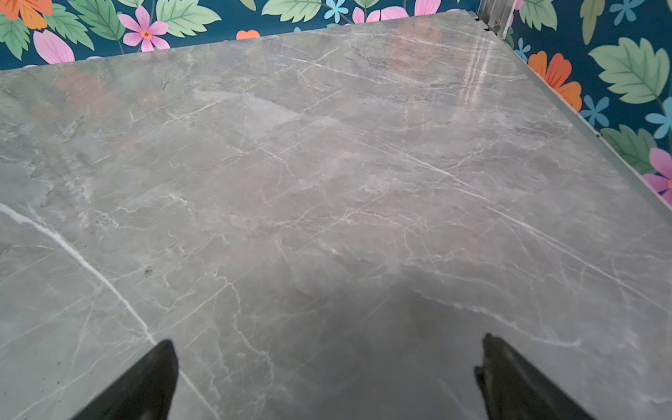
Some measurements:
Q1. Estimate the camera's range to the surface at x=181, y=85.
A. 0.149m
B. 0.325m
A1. B

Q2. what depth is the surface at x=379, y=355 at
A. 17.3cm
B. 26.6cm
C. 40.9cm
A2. A

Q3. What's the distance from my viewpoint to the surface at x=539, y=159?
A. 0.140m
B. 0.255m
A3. B

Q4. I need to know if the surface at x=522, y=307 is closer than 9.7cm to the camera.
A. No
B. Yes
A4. A

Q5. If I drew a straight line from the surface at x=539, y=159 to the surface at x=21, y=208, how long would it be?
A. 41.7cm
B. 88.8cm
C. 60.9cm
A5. A

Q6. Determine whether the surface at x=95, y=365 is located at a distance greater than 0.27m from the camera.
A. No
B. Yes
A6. A

